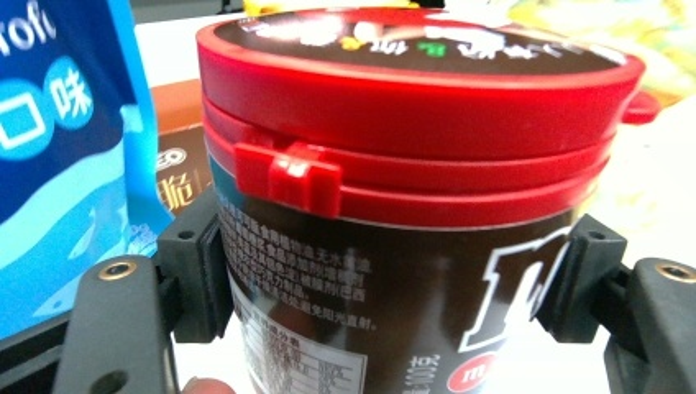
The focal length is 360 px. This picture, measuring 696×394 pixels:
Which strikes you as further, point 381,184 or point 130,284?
point 130,284

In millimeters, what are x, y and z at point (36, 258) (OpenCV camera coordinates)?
(-79, 15, 89)

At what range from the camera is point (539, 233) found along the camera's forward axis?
5.2 cm

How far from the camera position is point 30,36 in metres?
0.079

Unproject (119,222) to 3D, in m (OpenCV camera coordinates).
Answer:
(-0.074, 0.008, 0.114)

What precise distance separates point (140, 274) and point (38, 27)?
0.063 metres

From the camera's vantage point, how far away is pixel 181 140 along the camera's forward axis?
0.533 feet

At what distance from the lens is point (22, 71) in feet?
0.254

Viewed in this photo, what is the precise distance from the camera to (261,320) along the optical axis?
0.216 feet

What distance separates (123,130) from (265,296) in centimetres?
9.3

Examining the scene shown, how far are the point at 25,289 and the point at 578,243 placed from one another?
0.132m

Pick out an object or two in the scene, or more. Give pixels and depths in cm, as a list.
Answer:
- red-lidded jar (411, 189): 4.4 cm

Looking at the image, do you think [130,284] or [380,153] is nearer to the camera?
[380,153]

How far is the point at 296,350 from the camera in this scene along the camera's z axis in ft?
0.210

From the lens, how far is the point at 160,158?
0.526 feet

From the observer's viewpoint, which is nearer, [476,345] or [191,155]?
[476,345]

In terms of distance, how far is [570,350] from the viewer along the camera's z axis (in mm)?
155
